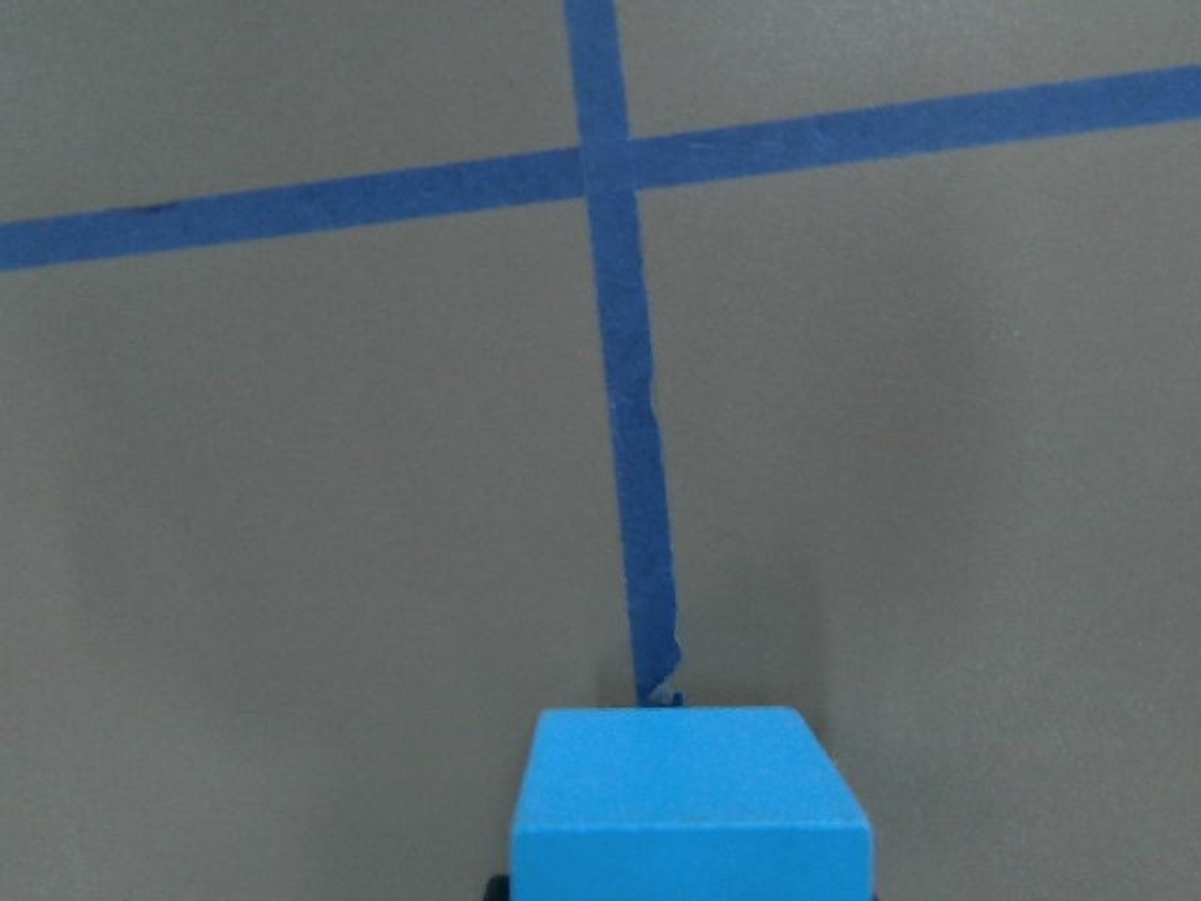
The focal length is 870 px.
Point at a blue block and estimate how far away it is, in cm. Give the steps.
Pixel: (682, 802)
Edge pixels: (518, 804), (858, 804)
Span in pixels = 858 - 518 = 340 px
Physical span ≈ 4.6 cm
Distance from the camera = focal length · physical span / span in pixels = 870 · 4.6 / 340 = 11.8 cm
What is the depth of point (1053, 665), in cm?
16.9
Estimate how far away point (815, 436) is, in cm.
17.1
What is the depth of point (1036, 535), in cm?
16.8
